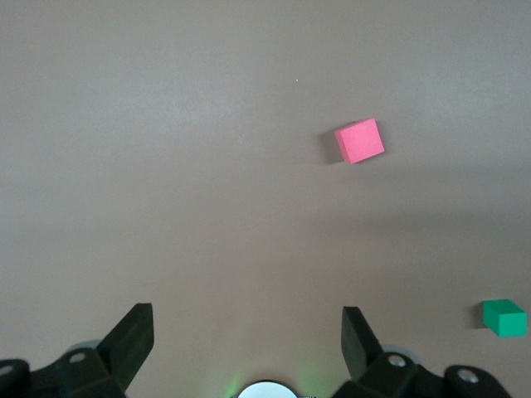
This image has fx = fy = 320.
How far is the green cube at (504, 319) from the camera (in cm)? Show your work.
Physical size ≈ 7.1 cm
Opposite edges: (504, 299), (504, 337)
Apparent size = 337 - 299 = 38 px
Depth = focal length × physical size / apparent size = 320 × 7.1 / 38 = 59.8 cm
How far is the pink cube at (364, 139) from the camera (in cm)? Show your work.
Physical size ≈ 6.4 cm
Opposite edges: (340, 148), (378, 134)
Apparent size = √((378 - 340)² + (148 - 134)²) = 40 px
Depth = focal length × physical size / apparent size = 320 × 6.4 / 40 = 51.2 cm
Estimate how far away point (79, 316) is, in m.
0.702
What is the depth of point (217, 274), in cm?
66.4
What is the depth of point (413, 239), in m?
0.629
